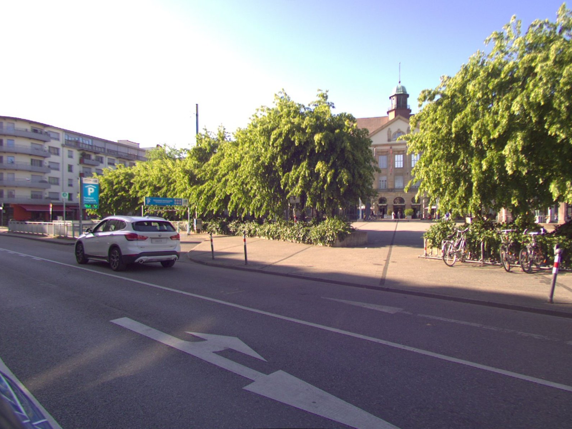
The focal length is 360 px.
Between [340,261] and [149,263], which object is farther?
[340,261]

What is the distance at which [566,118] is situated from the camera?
8.67 meters

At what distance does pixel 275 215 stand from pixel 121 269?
11.2 m

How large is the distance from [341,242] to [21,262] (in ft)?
42.4

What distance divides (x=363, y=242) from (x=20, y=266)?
1368 cm

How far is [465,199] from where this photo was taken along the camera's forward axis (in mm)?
10480

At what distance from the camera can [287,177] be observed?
19.4m

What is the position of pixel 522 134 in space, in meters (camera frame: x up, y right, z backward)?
(2.13, 6.46, -9.59)

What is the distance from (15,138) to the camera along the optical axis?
61.7 metres

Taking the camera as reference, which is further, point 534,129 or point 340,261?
point 340,261

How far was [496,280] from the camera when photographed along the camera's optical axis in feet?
28.9

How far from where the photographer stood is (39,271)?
11.3 metres

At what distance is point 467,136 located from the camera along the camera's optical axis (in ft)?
36.5

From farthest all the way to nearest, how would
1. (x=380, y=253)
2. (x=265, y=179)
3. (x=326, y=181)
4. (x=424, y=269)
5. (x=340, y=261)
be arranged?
(x=265, y=179), (x=326, y=181), (x=380, y=253), (x=340, y=261), (x=424, y=269)

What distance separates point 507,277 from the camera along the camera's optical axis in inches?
361

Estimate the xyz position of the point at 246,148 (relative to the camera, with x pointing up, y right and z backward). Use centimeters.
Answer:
(408, -250, -2288)

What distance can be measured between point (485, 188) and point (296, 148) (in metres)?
8.70

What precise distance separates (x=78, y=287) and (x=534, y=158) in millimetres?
12412

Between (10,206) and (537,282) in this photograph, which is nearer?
(537,282)

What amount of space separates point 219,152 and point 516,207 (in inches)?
769

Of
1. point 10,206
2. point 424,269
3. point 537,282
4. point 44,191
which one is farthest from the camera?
point 44,191

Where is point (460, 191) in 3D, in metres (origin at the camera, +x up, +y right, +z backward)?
(0.69, 5.37, -10.85)

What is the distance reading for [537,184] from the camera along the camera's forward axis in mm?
9855
